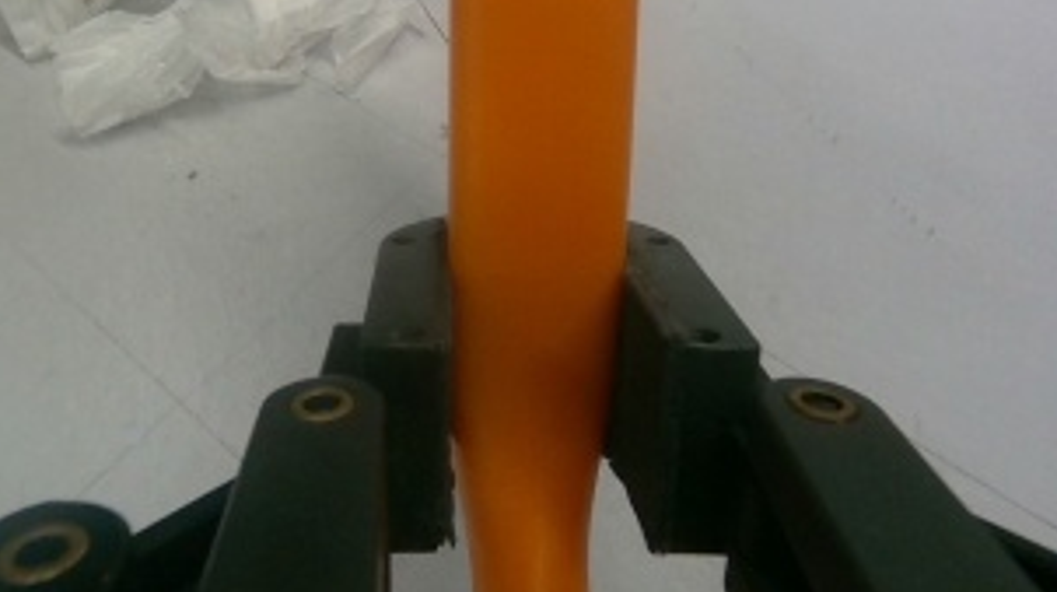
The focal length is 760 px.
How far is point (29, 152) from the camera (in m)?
0.217
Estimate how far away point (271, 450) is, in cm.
6.5
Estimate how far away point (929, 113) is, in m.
0.212
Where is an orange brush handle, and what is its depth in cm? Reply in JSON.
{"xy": [540, 85], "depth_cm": 8.6}
